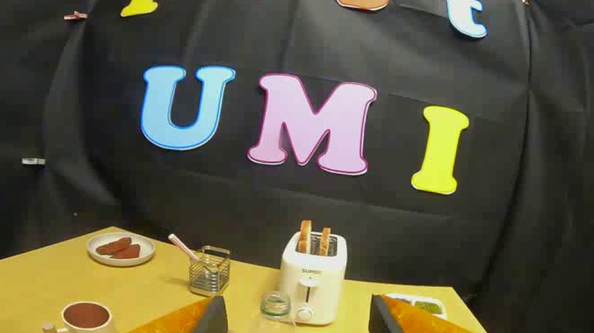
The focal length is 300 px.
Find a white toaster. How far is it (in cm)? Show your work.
Position in the image: (313, 271)
Endpoints: (280, 275), (343, 281)
Span in pixels = √((343 - 280)² + (281 - 275)²) = 63 px
Real span ≈ 11.5 cm
Distance = focal length · real span / span in pixels = 300 · 11.5 / 63 = 54.8 cm
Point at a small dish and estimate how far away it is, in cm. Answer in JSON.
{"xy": [104, 238], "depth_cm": 74.1}
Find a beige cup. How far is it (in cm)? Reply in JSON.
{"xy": [88, 319], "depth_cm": 30.3}
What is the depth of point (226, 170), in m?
0.87
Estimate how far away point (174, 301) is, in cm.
53.3
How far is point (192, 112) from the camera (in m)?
0.87
